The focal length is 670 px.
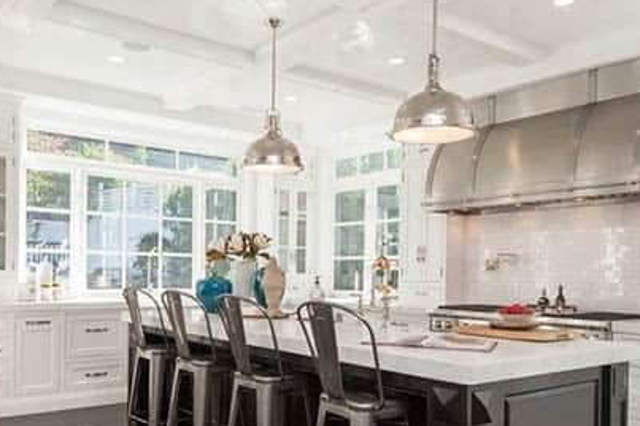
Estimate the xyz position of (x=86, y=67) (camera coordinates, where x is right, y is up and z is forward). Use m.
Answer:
(-1.99, 1.22, 5.74)

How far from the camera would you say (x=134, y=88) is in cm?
636

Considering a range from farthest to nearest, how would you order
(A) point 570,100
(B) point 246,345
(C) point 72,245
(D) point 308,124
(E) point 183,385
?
(D) point 308,124 → (C) point 72,245 → (A) point 570,100 → (E) point 183,385 → (B) point 246,345

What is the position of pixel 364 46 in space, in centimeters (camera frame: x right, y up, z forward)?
(31, 122, 525)

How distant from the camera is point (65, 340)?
5.75 metres

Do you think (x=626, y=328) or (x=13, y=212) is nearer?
(x=626, y=328)

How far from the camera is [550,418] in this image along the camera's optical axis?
263 cm

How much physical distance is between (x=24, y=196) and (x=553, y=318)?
186 inches

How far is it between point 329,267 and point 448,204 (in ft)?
8.63

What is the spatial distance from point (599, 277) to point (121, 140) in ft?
15.5

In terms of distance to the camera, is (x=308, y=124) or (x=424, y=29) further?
(x=308, y=124)

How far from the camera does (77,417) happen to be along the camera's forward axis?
5.32 meters

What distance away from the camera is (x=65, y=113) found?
21.2 feet

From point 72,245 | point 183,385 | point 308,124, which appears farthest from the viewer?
point 308,124

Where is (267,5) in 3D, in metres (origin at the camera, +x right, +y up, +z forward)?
(-0.35, 1.30, 4.44)

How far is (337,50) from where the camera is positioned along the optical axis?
17.6ft

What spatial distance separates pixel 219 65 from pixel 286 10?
1050mm

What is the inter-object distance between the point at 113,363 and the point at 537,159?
13.2 ft

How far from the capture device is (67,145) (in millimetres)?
6641

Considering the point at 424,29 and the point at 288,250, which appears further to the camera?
the point at 288,250

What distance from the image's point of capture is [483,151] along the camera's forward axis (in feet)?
19.1

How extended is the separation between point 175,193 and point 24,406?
2.88 meters

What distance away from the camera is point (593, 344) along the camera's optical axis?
2.81m
